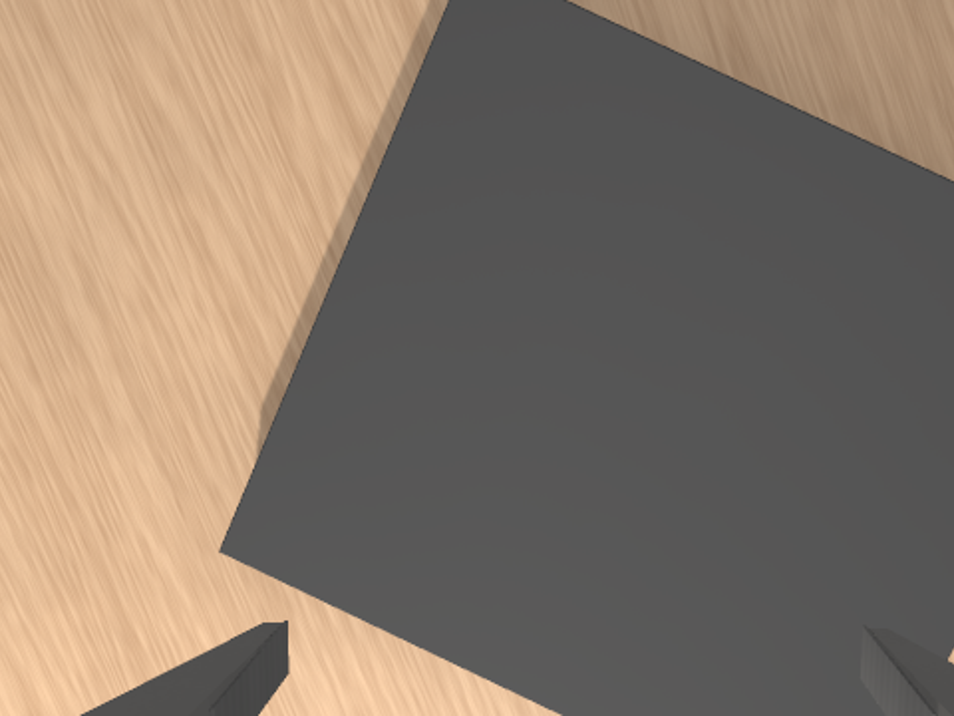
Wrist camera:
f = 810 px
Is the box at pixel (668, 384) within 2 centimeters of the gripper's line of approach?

No

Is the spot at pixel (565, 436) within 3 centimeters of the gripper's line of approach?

Yes

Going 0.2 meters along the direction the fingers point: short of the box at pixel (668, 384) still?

No

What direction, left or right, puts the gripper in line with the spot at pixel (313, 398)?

left

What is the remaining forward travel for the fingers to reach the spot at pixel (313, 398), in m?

0.126

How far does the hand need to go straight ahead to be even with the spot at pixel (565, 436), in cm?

12.0

